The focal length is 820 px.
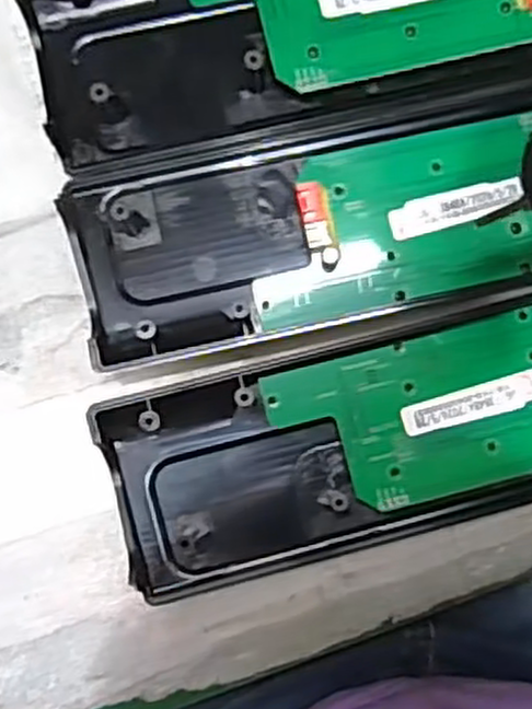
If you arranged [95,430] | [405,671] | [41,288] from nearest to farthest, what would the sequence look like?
[95,430] < [41,288] < [405,671]

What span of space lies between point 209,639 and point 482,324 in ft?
0.469

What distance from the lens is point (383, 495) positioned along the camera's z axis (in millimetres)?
267

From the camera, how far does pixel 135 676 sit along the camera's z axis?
27.3 centimetres

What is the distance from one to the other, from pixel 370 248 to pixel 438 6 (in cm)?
8.7

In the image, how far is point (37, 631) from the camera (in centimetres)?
27.6

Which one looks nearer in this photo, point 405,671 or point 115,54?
point 115,54

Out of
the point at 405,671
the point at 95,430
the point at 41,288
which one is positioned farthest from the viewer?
the point at 405,671

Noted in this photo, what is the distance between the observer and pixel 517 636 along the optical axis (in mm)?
427

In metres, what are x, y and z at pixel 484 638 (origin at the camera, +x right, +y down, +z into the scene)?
(0.120, 0.157, 0.431)

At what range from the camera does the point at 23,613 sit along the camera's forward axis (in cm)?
27.6

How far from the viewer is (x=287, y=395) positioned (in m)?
0.272

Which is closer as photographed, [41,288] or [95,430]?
[95,430]

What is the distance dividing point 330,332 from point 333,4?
0.365 ft

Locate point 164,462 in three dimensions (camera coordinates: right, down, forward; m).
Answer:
(-0.033, 0.037, 0.276)

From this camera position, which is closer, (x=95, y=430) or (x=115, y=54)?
(x=95, y=430)

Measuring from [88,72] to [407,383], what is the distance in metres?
0.151

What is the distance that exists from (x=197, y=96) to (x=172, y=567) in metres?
0.161

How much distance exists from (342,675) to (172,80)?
306mm

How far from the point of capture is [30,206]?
0.297m

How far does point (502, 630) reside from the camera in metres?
0.428

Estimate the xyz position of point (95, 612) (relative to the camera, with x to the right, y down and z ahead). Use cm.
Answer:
(-5.7, 8.7, 27.5)

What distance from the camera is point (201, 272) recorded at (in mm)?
290
